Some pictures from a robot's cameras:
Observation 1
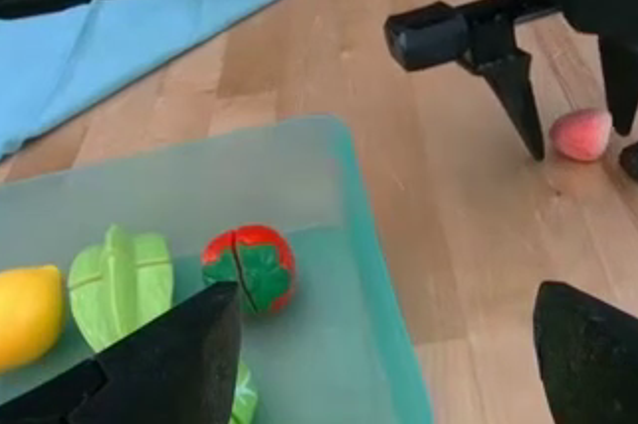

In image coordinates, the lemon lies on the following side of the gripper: left.
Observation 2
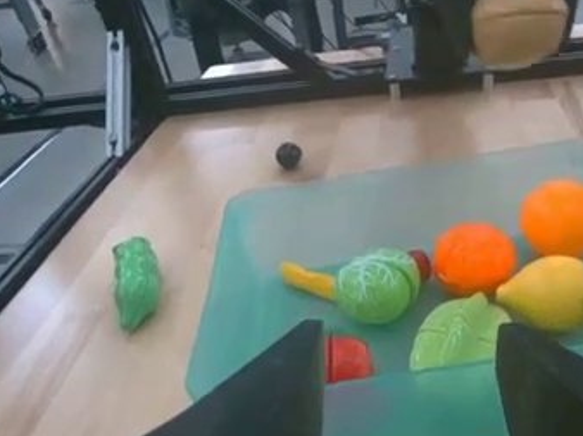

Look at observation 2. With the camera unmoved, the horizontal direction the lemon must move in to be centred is left.
